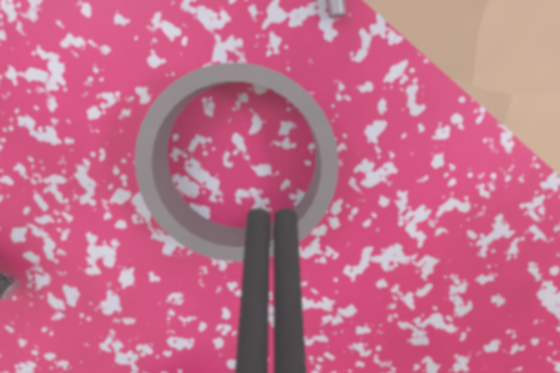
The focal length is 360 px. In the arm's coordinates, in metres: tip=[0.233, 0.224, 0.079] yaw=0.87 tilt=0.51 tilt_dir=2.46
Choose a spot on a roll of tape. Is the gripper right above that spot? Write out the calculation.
Roll of tape: at (166, 191)
Where the gripper would land: (274, 151)
Offset right in the image ≈ -0.053 m
Offset up in the image ≈ -0.018 m
Image right, in the arm's axes = (cos(yaw), sin(yaw)) = (cos(0.87), sin(0.87)) = (0.645, 0.764)
Image up, in the arm's axes = (-sin(yaw), cos(yaw)) = (-0.764, 0.645)
Move = offset right × image right + offset up × image up = -0.053 × (0.645, 0.764) + (-0.018) × (-0.764, 0.645) = (-0.020, -0.052) m
New position = tip + move = (0.233, 0.224) + (-0.020, -0.052) = (0.213, 0.172) m
Distance to move = √((-0.020)² + (-0.052)²) = 0.056 m
Lined up (within 0.02 m)? 0.056 ≥ 0.02, so no
